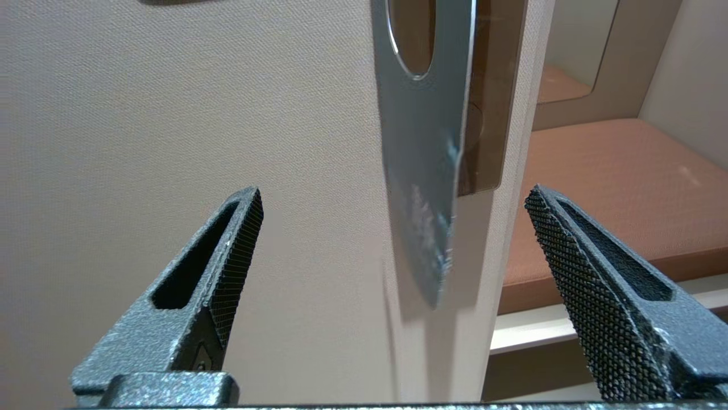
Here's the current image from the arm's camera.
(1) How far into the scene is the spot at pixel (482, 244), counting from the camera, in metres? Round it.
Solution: Roughly 0.31 m from the viewpoint.
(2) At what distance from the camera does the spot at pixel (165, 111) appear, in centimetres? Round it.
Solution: It's about 20 cm away.
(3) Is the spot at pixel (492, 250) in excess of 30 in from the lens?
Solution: no
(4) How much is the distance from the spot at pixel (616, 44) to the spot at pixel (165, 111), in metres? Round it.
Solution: They're about 0.98 m apart.
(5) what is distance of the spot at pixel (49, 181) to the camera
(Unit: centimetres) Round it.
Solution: 21 cm from the camera.
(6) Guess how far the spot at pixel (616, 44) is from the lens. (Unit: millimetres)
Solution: 828 mm from the camera.
